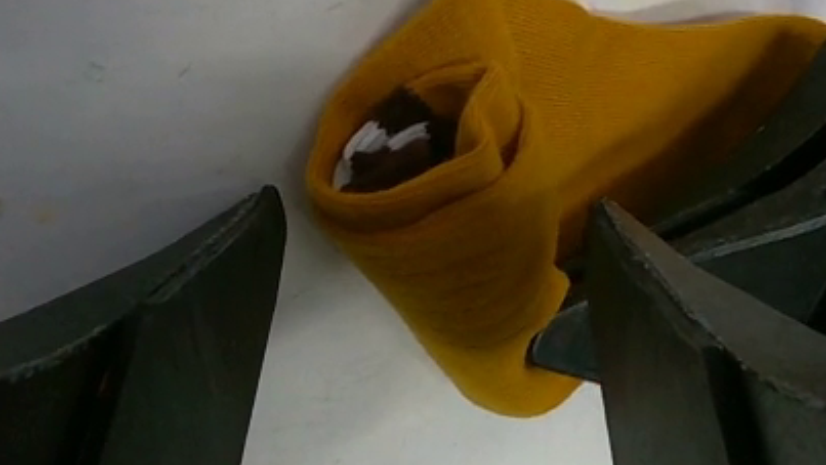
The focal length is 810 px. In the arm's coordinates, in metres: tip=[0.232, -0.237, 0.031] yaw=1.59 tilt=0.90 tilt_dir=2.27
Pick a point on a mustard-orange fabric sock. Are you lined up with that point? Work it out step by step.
Mustard-orange fabric sock: at (576, 109)
Going straight down, the gripper lands at: (430, 215)
Error right in the picture ~ 0.062 m
Error up in the picture ~ 0.002 m
Picture right, in the arm's axes = (cos(yaw), sin(yaw)) = (cos(1.59), sin(1.59)) = (-0.019, 1.000)
Picture up, in the arm's axes = (-sin(yaw), cos(yaw)) = (-1.000, -0.019)
Move = error right * picture right + error up * picture up = 0.062 * (-0.019, 1.000) + 0.002 * (-1.000, -0.019) = (-0.003, 0.062) m
Target = tip + move = (0.232, -0.237) + (-0.003, 0.062) = (0.229, -0.175) m
Distance to move = sqrt((-0.003)**2 + 0.062**2) = 0.062 m
Lined up (within 0.02 m)? 0.062 >= 0.02, so no
